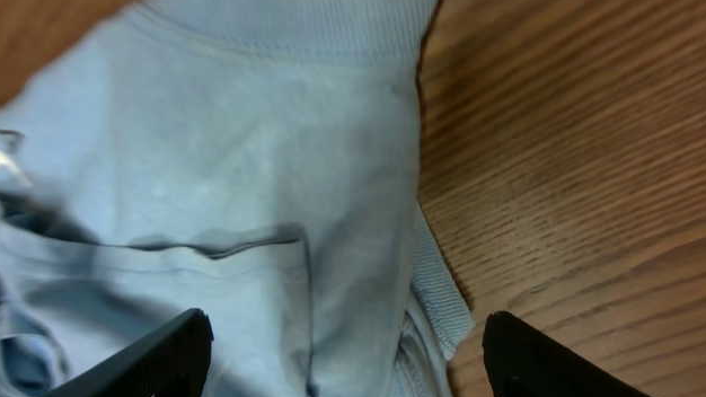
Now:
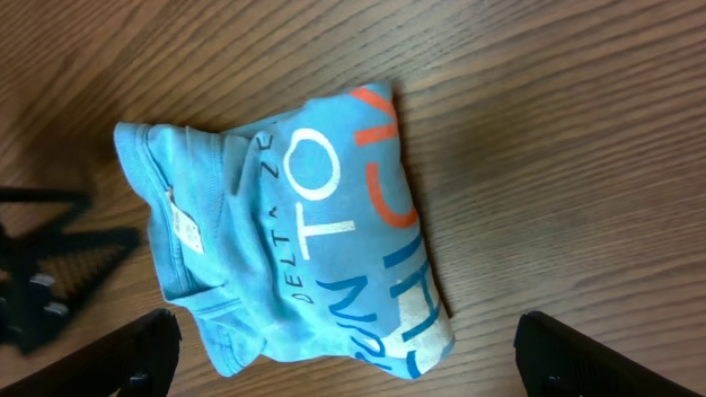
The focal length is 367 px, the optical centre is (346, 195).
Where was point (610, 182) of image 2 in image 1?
[525, 123]
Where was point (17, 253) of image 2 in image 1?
moved
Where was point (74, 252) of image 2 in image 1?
moved
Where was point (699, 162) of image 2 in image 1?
[678, 55]
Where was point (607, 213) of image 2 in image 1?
[531, 181]
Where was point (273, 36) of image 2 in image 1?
out of view
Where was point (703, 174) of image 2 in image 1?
[688, 77]
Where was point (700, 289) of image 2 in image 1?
out of view
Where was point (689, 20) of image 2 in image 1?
out of view
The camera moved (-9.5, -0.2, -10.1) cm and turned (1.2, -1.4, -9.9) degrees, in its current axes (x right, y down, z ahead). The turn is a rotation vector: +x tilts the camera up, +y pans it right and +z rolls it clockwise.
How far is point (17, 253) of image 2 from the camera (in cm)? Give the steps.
Match in image 1: it moved, so can't triangulate
Depth by eye ≈ 19.5 cm
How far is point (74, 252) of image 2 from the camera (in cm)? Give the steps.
Match in image 1: it moved, so can't triangulate
Depth by eye ≈ 21.5 cm
